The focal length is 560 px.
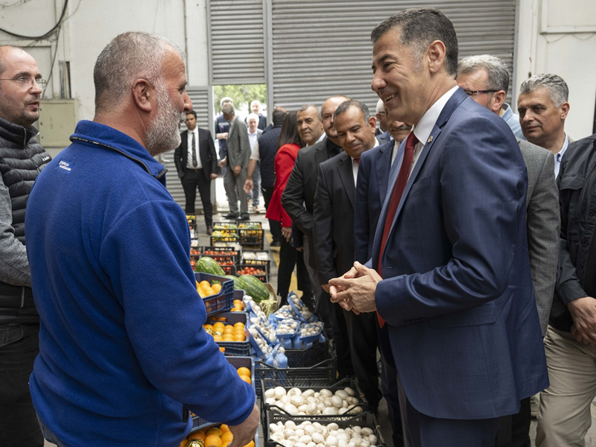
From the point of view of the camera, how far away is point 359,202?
9.61ft

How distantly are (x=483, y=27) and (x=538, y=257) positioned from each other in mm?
10636

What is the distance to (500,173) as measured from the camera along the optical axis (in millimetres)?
1664

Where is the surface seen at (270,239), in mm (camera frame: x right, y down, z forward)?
(-464, 269, 9364)

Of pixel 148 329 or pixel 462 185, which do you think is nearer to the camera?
pixel 148 329

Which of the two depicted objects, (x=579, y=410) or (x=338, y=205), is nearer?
(x=579, y=410)

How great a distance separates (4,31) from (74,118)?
227 cm

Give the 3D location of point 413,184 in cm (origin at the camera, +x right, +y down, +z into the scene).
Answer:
(36, -12, 179)

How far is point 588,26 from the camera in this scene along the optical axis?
11832mm

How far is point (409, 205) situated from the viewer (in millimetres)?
1784

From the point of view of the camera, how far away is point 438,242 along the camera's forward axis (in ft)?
5.85

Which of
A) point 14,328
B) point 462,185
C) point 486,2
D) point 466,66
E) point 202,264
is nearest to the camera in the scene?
point 462,185

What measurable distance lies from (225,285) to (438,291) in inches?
91.4

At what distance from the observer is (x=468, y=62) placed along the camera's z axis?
300 centimetres

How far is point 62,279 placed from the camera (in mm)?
1350

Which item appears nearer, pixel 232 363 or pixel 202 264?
pixel 232 363

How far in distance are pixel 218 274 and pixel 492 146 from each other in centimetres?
344

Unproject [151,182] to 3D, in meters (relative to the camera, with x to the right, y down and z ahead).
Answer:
(-0.36, -0.10, 1.33)

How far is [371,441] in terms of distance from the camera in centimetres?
299

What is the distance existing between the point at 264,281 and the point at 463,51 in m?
8.24

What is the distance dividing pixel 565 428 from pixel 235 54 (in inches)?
405

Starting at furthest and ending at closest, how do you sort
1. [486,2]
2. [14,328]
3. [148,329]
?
1. [486,2]
2. [14,328]
3. [148,329]

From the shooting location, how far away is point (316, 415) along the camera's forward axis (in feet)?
10.5
